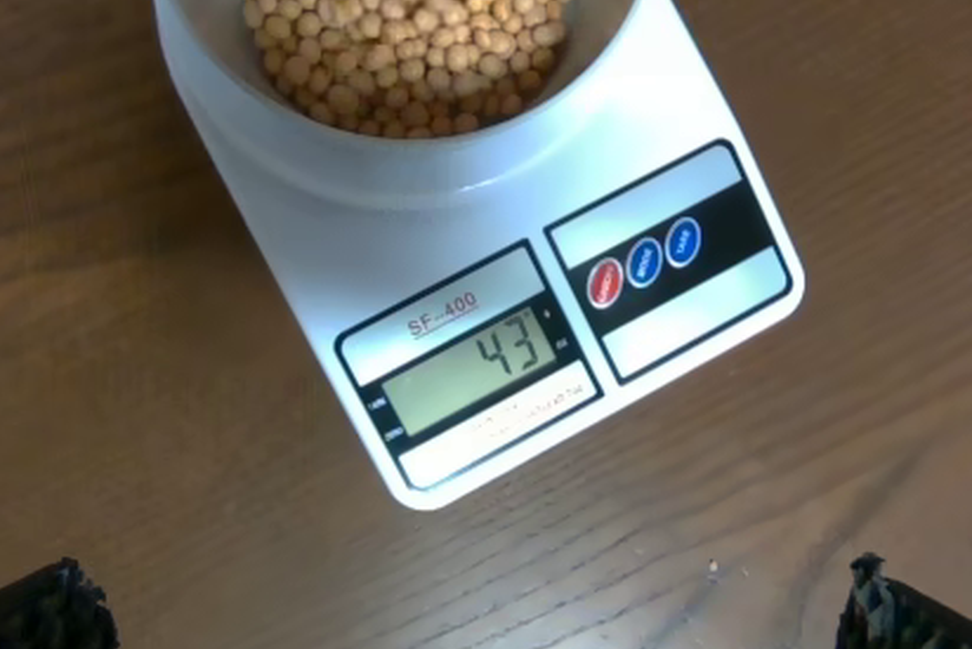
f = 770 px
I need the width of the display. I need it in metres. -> 0.018
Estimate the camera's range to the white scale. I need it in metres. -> 0.237
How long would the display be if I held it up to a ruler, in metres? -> 0.051
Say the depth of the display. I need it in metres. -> 0.238
